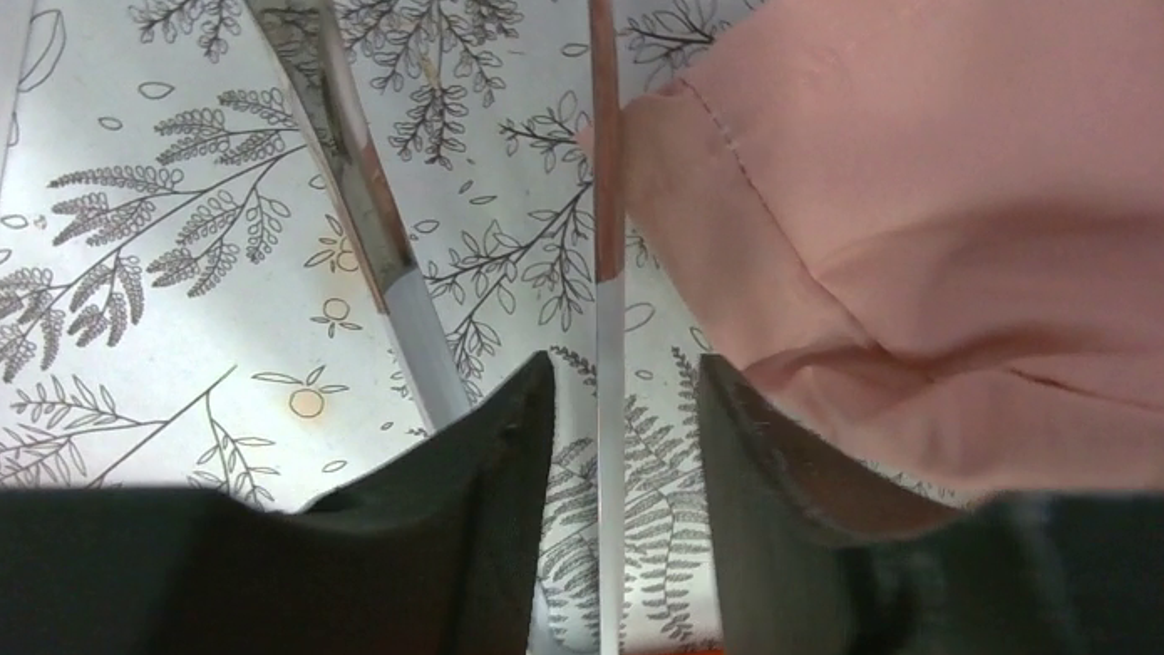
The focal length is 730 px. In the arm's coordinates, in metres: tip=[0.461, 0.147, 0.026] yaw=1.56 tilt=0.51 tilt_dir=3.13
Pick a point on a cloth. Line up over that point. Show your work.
Cloth: at (983, 198)
Where the gripper would land: (630, 329)
Offset right in the picture: about 0.071 m
Offset up in the picture: about 0.034 m
Picture right, in the arm's axes = (cos(yaw), sin(yaw)) = (cos(1.56), sin(1.56)) = (0.011, 1.000)
Picture up, in the arm's axes = (-sin(yaw), cos(yaw)) = (-1.000, 0.011)
Move = offset right * picture right + offset up * picture up = 0.071 * (0.011, 1.000) + 0.034 * (-1.000, 0.011) = (-0.033, 0.071) m
Target = tip + move = (0.461, 0.147) + (-0.033, 0.071) = (0.428, 0.218) m
Length of the move = sqrt((-0.033)^2 + 0.071^2) = 0.078 m
Lined up before the move (within 0.02 m)? 0.078 >= 0.02, so no
